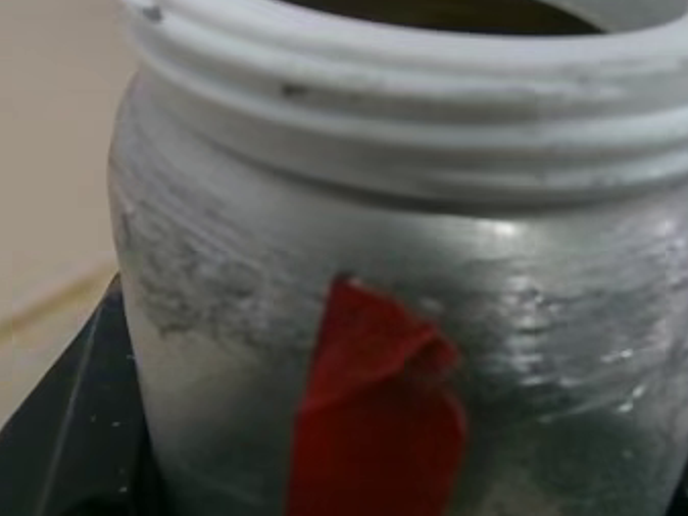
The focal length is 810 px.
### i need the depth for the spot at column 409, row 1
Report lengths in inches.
2.7 inches

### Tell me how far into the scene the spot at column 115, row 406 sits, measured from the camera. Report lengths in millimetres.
65 millimetres

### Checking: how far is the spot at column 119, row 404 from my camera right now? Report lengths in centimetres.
6.5 centimetres

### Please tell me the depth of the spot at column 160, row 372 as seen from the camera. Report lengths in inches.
2.3 inches

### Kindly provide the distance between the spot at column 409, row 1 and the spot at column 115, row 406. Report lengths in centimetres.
4.2 centimetres

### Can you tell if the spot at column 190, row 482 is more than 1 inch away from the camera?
yep

